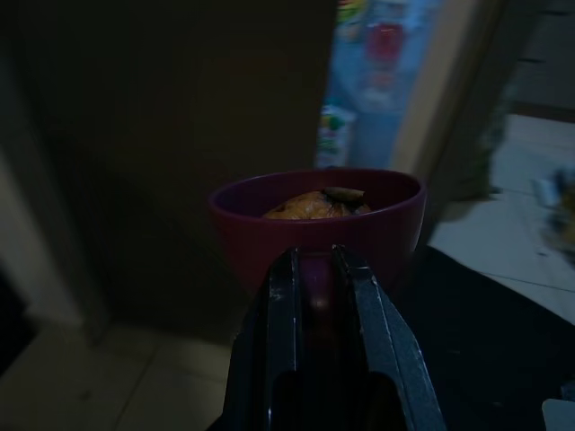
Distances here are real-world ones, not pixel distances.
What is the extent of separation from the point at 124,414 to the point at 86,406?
89 millimetres

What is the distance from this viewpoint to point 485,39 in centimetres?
40.1

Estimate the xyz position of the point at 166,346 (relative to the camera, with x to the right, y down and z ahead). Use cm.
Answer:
(-29.8, 32.0, 88.4)

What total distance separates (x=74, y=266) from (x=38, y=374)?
28.6 cm

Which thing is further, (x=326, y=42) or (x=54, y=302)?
(x=54, y=302)

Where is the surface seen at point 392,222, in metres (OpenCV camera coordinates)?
(0.034, 0.002, 0.115)

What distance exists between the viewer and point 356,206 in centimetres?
16.8

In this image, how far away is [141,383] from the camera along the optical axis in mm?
821

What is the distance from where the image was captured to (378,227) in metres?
0.113

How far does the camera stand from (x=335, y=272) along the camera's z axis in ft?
0.311

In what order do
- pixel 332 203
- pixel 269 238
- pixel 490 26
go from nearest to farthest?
1. pixel 269 238
2. pixel 332 203
3. pixel 490 26

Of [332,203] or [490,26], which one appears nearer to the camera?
[332,203]

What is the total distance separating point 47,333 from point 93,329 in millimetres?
131

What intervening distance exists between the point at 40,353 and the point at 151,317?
0.269m

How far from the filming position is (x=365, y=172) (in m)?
0.190

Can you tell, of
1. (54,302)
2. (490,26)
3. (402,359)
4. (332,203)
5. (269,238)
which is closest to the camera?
(402,359)

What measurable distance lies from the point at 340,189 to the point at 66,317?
2.911 feet

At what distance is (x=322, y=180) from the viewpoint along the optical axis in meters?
0.196

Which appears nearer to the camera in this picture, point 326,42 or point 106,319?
point 326,42

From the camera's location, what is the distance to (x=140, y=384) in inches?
32.25

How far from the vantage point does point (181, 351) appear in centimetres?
87.6

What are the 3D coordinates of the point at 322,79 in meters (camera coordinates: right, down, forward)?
(0.042, -0.165, 0.432)

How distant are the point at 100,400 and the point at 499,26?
985 mm
